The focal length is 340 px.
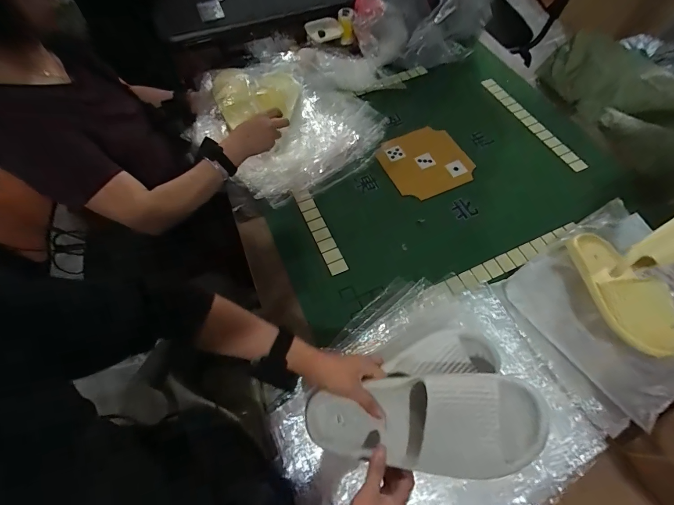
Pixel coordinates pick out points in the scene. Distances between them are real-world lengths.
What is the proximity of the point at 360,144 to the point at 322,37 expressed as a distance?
38.3 centimetres

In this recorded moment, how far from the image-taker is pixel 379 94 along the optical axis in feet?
3.128

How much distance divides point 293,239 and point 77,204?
497mm

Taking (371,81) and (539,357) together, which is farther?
(371,81)

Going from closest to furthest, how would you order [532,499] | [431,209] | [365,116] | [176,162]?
[532,499]
[176,162]
[431,209]
[365,116]

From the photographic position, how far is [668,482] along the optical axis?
1.602 ft

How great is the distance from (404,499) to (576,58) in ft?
3.833

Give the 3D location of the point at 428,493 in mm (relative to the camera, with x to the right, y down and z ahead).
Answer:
(141, 373, 522)

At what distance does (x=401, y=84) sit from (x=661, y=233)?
2.363ft

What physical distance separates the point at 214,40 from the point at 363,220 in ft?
2.313

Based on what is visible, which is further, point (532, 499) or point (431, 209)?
point (431, 209)

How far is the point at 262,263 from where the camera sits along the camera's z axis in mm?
761

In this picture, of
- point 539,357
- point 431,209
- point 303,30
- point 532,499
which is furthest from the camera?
point 303,30

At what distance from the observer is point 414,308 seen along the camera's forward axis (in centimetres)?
66.4

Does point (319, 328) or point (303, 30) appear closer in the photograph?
point (319, 328)

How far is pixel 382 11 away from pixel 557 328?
37.23 inches

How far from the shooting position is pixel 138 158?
64.2 cm

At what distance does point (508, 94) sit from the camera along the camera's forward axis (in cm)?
93.7

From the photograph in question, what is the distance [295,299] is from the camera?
70.7 centimetres

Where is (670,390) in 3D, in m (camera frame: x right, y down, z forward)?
(0.572, 0.237, 0.580)

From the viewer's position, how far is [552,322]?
2.149 feet

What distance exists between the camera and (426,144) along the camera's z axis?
86.5 centimetres

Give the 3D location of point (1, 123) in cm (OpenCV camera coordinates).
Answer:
(-57.8, -22.2, 58.2)
